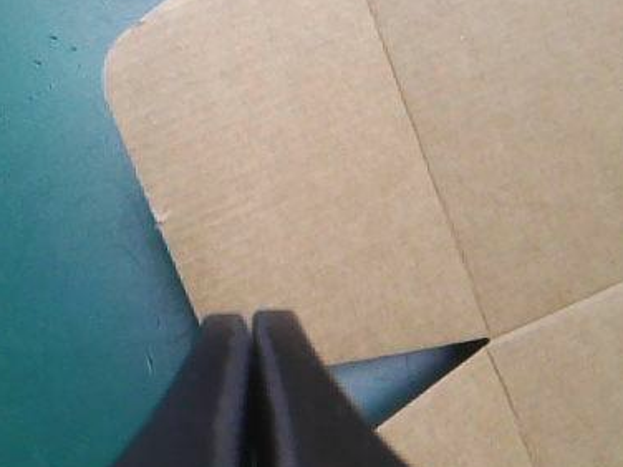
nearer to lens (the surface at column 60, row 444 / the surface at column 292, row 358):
The surface at column 292, row 358.
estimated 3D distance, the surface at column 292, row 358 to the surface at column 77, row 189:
24.8 cm.
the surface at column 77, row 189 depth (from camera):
32.9 cm.
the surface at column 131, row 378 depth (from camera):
32.0 cm.
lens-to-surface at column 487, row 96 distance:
25.6 cm.
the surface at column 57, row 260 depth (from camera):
32.4 cm.
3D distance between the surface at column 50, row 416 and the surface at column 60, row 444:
1.1 cm.
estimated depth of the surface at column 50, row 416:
31.5 cm.
